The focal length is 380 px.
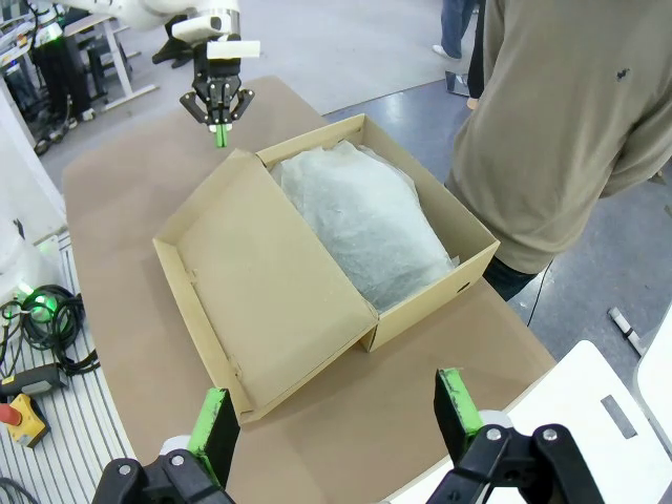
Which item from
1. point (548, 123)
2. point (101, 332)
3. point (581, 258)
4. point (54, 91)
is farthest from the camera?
point (54, 91)

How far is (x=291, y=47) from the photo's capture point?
8.083 feet

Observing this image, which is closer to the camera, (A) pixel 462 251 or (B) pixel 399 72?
(A) pixel 462 251

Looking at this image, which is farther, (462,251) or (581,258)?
(581,258)

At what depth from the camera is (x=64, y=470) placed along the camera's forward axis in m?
0.502

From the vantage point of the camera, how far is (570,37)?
0.318 metres

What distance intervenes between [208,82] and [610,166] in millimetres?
578

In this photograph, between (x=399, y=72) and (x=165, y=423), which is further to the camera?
(x=399, y=72)

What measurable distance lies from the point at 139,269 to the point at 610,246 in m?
1.707

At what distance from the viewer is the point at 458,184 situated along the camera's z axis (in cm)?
62.6

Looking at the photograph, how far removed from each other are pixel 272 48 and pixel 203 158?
218.3 centimetres

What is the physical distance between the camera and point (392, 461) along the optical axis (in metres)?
0.425

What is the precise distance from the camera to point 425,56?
227.3 cm

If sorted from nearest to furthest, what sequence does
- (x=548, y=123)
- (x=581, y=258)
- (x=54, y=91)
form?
(x=548, y=123) → (x=581, y=258) → (x=54, y=91)

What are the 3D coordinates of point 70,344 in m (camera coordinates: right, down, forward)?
(-0.525, 0.164, 0.639)

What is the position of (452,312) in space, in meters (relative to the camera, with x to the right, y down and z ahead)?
(0.174, 0.069, 0.528)

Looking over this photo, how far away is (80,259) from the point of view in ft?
2.161

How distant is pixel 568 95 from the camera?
14.28 inches

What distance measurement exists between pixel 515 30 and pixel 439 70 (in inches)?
81.60

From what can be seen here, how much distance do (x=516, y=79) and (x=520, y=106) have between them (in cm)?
3.7

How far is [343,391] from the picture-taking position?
48.7 centimetres

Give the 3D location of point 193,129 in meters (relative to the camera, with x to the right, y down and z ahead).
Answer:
(-0.319, -0.313, 0.819)

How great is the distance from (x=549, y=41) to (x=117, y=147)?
94.6cm
